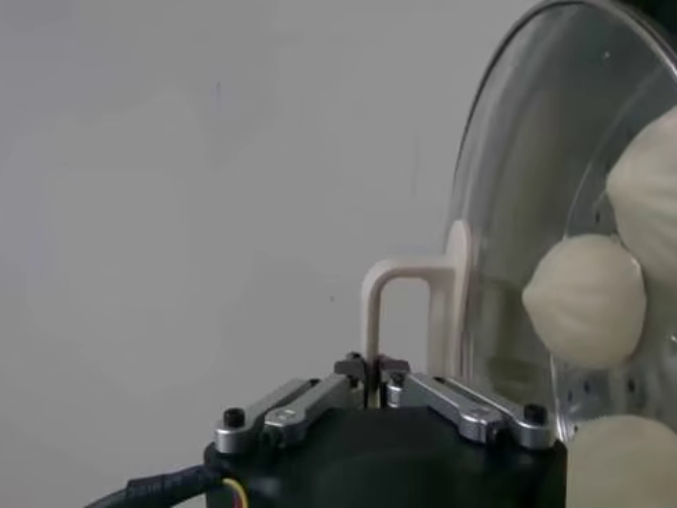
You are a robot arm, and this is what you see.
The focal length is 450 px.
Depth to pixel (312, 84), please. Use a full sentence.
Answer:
Measured from the camera, pixel (312, 84) is 47.3 cm away.
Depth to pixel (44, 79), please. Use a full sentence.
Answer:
Measured from the camera, pixel (44, 79) is 49.3 cm away.
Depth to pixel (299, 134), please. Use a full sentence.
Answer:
Measured from the camera, pixel (299, 134) is 48.5 cm away.
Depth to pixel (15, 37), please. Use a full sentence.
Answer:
Measured from the camera, pixel (15, 37) is 48.6 cm away.
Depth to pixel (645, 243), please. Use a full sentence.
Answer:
Measured from the camera, pixel (645, 243) is 17.6 cm away.
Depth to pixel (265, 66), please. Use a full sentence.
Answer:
Measured from the camera, pixel (265, 66) is 47.4 cm away.
